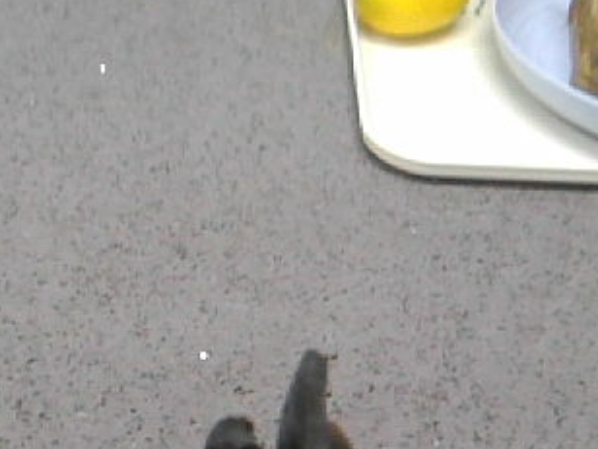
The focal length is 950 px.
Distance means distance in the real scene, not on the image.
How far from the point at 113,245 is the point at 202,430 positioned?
0.110 meters

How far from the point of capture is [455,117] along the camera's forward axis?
51.2 cm

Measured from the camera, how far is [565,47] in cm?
57.2

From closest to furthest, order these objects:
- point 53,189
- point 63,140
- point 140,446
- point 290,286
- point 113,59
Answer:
1. point 140,446
2. point 290,286
3. point 53,189
4. point 63,140
5. point 113,59

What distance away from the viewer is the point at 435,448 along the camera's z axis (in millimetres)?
333

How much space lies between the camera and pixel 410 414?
1.129 ft

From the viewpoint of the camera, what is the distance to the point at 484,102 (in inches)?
20.78

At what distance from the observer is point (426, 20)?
55.9 centimetres

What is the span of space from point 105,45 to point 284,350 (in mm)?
261

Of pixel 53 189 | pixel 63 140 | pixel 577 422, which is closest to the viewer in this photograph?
pixel 577 422

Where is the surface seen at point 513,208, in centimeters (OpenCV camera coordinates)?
(10.1, -0.7, 45.1)

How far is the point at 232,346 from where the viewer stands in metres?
0.364

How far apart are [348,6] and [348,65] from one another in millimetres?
49

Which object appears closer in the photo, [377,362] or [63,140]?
[377,362]

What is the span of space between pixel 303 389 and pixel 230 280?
0.267 m

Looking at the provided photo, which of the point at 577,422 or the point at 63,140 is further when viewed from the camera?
the point at 63,140

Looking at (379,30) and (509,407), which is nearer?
(509,407)

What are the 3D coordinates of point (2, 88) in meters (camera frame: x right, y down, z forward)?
(-0.156, -0.071, 0.504)

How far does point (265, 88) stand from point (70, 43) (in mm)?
118

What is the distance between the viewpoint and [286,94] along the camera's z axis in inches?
20.53

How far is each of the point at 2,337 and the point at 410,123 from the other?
9.58 inches

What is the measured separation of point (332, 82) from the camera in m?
0.535

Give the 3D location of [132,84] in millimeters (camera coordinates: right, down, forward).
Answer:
(-90, -75, 517)
